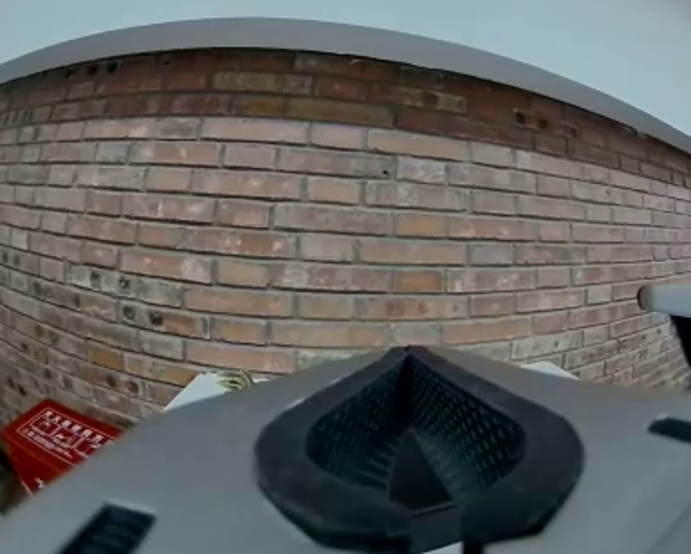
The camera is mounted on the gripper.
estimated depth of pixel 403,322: 0.563 metres
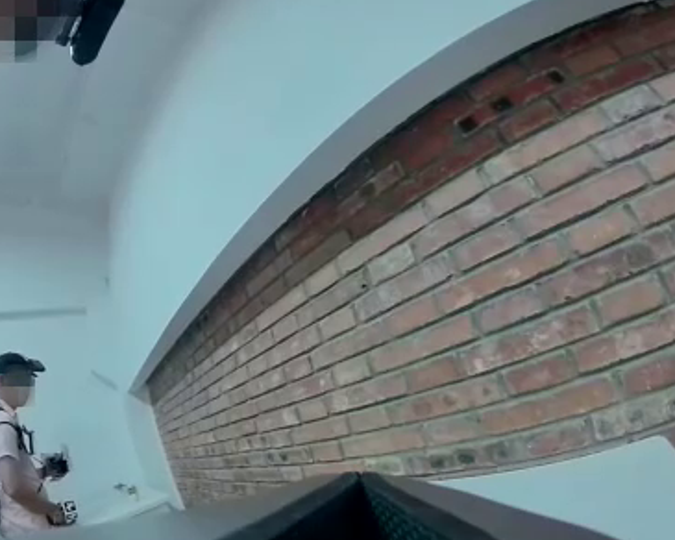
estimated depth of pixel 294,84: 0.609 metres
